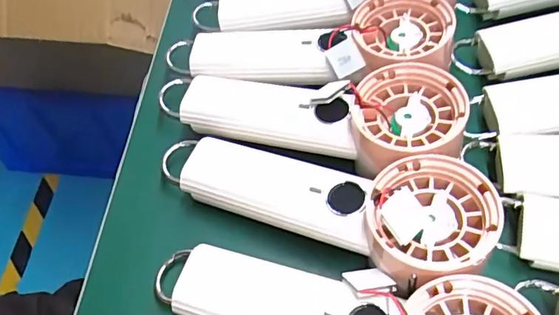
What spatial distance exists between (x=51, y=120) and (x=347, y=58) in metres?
0.924

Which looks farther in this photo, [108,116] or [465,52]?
[108,116]

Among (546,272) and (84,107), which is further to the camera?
(84,107)

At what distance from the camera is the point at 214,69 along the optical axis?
0.341m

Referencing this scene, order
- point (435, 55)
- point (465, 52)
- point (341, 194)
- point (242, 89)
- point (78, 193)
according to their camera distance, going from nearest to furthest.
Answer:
point (341, 194)
point (435, 55)
point (242, 89)
point (465, 52)
point (78, 193)

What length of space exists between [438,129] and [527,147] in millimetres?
71

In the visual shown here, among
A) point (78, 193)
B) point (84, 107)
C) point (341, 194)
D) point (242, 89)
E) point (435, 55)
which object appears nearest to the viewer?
point (341, 194)

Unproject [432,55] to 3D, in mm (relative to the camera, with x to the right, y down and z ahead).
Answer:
(92, -62, 295)

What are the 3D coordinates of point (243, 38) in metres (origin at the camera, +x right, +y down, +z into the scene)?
(-0.026, -0.086, 0.352)

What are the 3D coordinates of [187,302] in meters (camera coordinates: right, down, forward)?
(-0.047, 0.074, 0.252)

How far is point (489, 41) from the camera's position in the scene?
0.354 meters

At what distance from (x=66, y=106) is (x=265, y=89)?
2.737 feet

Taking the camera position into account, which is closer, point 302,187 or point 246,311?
point 246,311

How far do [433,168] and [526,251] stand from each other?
70mm

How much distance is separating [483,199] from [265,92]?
0.154 meters

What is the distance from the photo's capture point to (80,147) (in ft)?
3.699

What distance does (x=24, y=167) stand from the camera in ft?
3.848

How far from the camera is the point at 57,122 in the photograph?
1.069 metres

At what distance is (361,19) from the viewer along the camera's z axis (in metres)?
0.326

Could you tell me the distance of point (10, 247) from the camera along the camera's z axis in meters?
1.124

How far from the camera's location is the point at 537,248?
0.877ft

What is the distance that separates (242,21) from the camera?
36.6 cm

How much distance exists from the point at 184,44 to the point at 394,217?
220 millimetres
